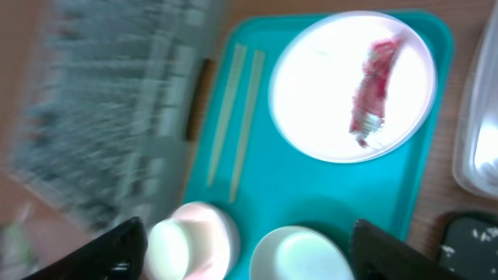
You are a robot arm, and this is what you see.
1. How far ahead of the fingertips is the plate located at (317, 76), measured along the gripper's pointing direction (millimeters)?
282
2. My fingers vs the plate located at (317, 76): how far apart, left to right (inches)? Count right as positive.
3.8
